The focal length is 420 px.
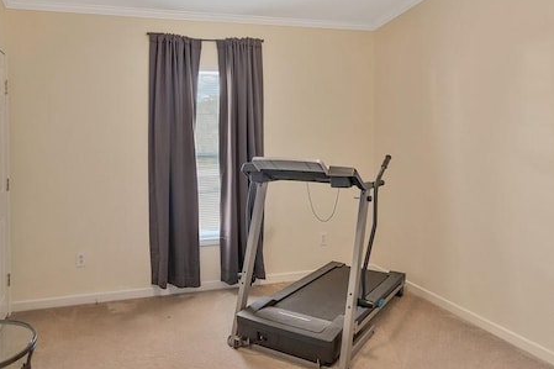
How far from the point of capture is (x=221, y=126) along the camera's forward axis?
381 centimetres

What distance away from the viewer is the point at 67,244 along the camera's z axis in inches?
136

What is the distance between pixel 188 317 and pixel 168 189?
3.53 ft

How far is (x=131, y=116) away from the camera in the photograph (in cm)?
356

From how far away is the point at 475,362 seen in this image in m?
2.78

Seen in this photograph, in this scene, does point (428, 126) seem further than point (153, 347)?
Yes

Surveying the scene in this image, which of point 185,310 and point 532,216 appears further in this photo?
point 185,310

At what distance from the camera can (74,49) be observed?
334 centimetres

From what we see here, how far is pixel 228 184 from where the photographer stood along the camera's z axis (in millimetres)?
3840

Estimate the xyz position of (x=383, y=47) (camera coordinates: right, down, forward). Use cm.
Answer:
(104, -136, 424)

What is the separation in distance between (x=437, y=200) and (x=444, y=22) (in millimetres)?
1416

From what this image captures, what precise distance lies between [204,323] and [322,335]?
102 centimetres

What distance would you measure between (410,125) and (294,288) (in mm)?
1789

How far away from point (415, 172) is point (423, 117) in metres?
0.48

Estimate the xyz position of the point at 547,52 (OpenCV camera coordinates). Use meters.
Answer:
(1.59, -0.79, 2.65)

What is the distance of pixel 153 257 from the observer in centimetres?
368

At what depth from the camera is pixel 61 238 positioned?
3441 mm

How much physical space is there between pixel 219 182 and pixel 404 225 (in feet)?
5.75

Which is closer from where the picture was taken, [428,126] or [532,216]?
[532,216]

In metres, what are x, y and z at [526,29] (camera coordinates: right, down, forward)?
(1.54, -0.98, 2.76)

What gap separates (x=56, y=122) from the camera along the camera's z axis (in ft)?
10.9
